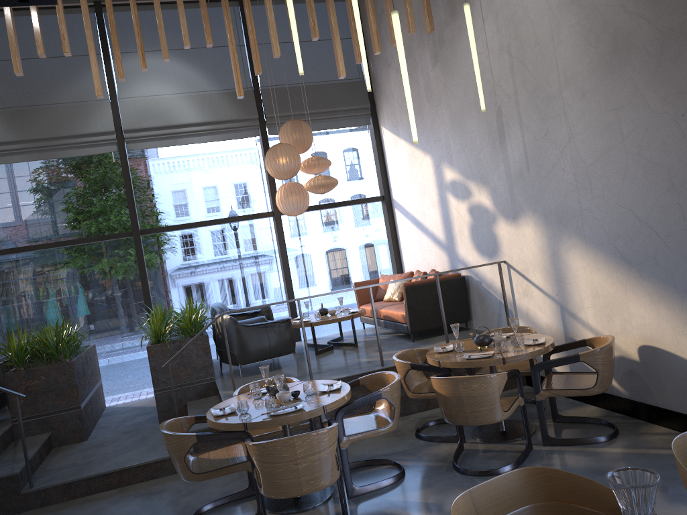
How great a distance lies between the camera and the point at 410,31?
6.82 metres

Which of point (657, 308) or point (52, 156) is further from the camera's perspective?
point (52, 156)

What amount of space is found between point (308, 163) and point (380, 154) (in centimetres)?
181

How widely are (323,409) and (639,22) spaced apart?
11.7ft

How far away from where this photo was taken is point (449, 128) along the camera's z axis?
7334 mm

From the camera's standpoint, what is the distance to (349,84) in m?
9.49

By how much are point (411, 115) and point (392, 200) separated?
5.06 m

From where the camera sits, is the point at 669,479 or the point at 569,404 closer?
the point at 669,479

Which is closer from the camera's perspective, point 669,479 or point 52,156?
point 669,479

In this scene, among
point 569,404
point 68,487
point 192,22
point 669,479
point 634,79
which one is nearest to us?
point 669,479

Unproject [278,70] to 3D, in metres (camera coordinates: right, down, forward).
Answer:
(-1.00, -2.90, 9.20)

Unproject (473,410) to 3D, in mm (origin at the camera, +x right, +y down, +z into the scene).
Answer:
(934, 1103, 4282)

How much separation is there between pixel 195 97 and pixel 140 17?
4.52 feet

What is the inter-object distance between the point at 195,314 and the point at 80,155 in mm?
3156

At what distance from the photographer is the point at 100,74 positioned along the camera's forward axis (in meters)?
8.51

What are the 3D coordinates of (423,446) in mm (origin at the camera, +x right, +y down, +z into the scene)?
(688, 1641, 5150)

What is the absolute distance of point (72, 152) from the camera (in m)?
8.38

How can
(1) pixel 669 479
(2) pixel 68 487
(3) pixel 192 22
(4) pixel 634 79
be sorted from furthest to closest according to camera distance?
(3) pixel 192 22 > (2) pixel 68 487 > (4) pixel 634 79 > (1) pixel 669 479

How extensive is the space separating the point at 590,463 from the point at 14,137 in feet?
26.2

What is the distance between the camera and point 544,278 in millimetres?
5933

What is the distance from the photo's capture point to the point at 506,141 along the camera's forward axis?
6.18 meters

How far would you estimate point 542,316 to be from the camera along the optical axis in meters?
6.07

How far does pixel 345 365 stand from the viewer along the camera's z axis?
6.54 metres
